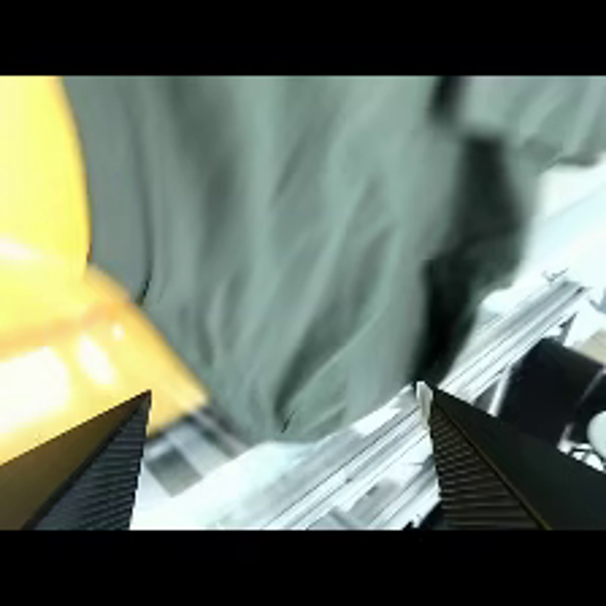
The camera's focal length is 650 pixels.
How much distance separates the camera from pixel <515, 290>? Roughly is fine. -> Around 0.64 metres
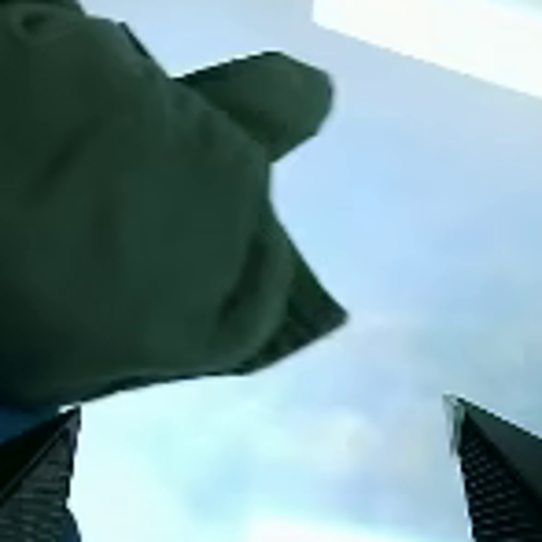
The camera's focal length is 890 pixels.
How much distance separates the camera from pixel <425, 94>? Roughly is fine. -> Around 0.50 metres
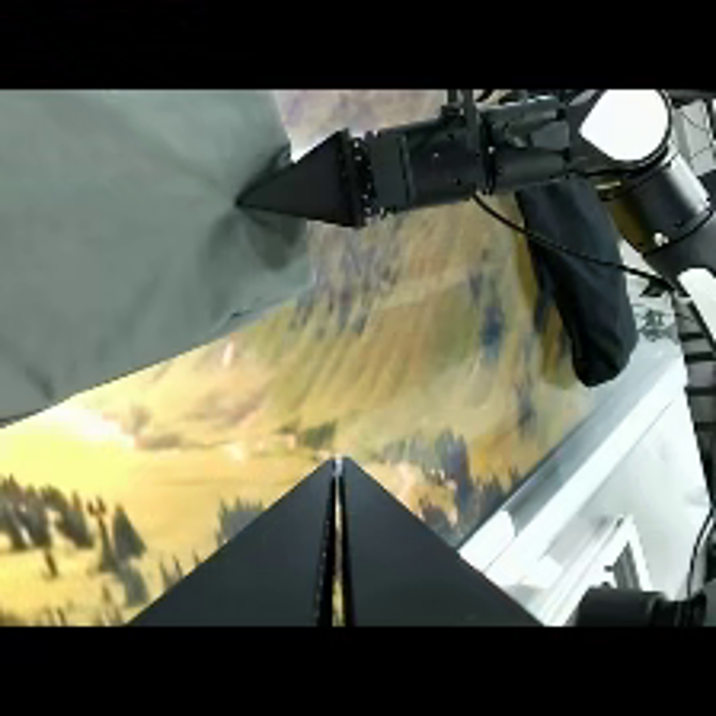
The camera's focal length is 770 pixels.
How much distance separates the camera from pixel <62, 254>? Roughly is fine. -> Around 0.40 metres
